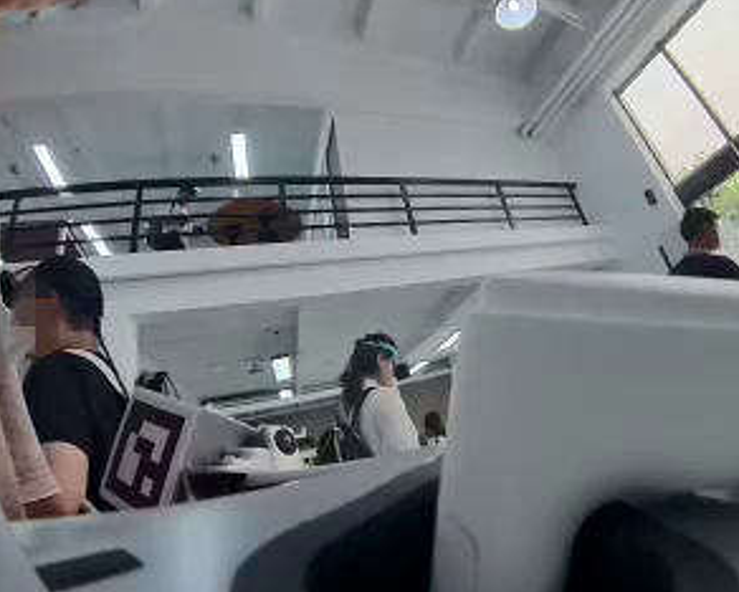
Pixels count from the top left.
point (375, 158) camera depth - 380.1cm
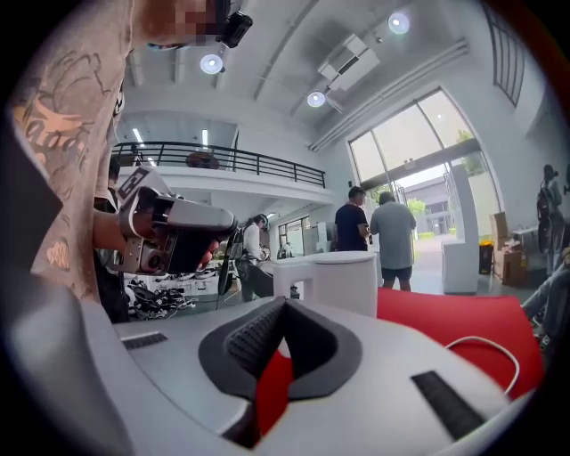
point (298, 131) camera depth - 393.7cm
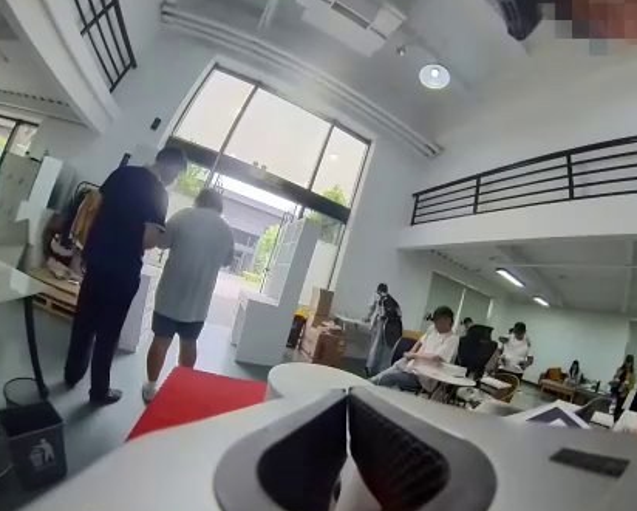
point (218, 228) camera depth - 150.2cm
